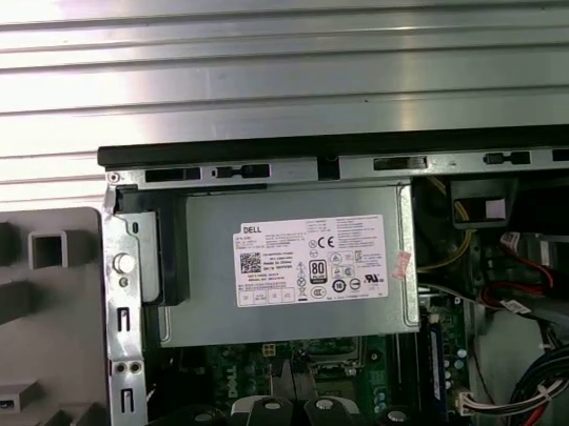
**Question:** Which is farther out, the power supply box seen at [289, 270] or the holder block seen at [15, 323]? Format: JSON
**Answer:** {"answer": "holder block"}

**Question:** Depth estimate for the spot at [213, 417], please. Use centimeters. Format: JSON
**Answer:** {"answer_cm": 10.3}

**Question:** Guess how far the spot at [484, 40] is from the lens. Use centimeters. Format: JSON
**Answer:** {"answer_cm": 39.0}

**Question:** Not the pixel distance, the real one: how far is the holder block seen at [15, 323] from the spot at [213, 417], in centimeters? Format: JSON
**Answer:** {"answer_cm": 33.1}

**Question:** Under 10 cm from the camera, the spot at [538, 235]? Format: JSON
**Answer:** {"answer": false}

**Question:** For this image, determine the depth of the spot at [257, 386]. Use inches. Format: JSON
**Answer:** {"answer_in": 13.4}

